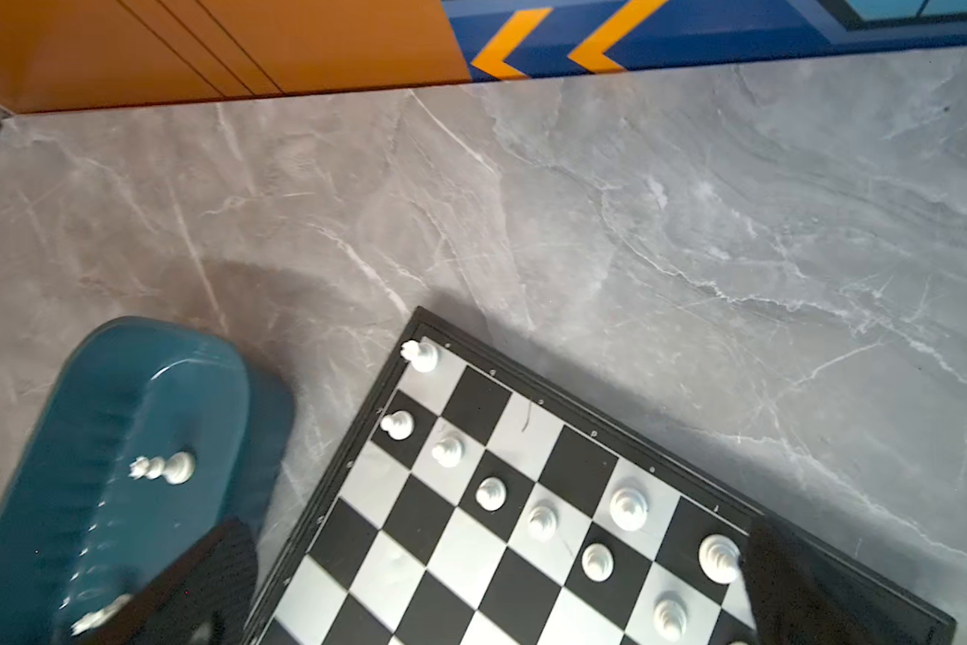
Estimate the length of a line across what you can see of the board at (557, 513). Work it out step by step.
Real span ≈ 26.4 cm
Opposite edges: (304, 513), (754, 513)
Span in the image = 754 - 304 = 450 px
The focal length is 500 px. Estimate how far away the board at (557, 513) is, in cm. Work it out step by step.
Distance = focal length × real span / span in the image = 500 × 26.4 / 450 = 29.3 cm
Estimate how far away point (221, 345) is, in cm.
32.7
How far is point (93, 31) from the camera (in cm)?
45.9
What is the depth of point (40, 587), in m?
0.349
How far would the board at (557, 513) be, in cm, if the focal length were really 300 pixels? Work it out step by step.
Distance = focal length × real span / span in the image = 300 × 26.4 / 450 = 17.6 cm
